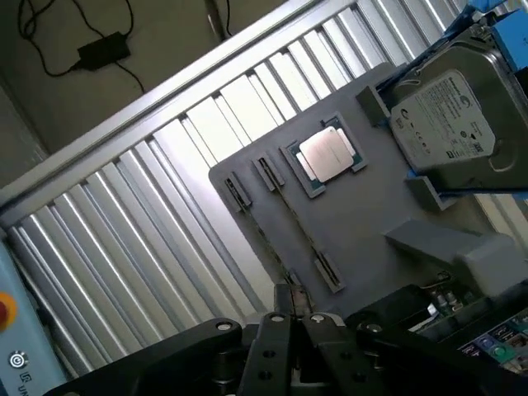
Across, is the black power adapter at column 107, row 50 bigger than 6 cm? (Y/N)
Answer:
Y
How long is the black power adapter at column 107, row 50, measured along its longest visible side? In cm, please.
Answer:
20.0
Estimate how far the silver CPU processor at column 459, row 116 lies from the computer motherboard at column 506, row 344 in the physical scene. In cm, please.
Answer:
21.4
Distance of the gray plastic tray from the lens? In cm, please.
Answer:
31.5
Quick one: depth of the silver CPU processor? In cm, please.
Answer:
21.0
